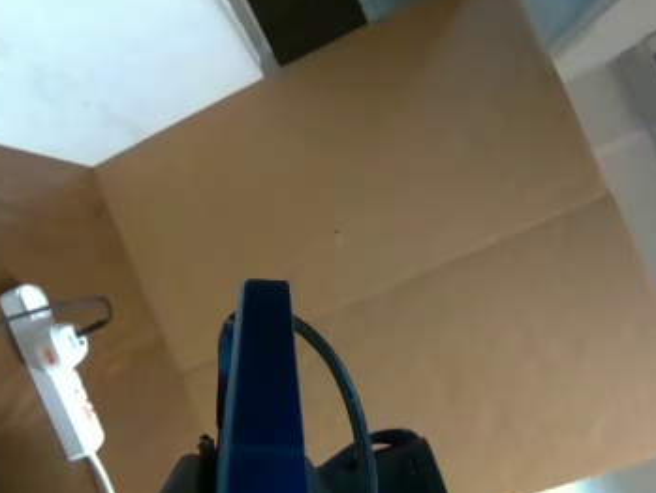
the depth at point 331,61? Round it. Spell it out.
one hundred three centimetres
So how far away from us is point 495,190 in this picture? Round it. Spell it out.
one hundred centimetres
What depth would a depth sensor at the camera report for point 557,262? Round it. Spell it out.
one hundred centimetres
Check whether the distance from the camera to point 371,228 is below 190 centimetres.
yes
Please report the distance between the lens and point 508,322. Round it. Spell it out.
one hundred one centimetres
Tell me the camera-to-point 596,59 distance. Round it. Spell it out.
three hundred fourteen centimetres
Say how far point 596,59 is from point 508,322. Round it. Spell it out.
two hundred fifty-six centimetres
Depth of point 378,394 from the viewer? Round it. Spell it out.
one hundred three centimetres
